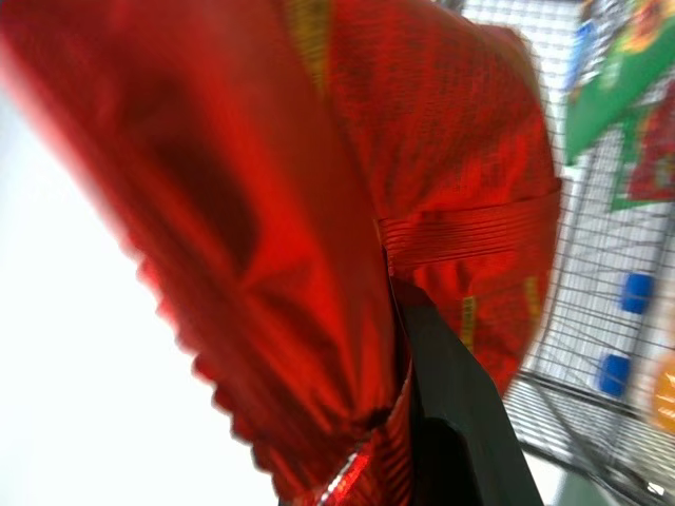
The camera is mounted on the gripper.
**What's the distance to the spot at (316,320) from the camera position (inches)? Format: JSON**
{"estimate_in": 2.7}

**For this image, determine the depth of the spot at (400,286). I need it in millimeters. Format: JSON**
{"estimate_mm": 97}

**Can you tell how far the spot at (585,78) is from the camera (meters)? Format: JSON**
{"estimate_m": 0.326}

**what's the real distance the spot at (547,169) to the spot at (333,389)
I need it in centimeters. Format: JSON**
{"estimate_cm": 8.7}

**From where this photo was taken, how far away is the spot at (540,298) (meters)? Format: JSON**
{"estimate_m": 0.120}

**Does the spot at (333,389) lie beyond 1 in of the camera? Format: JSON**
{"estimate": true}

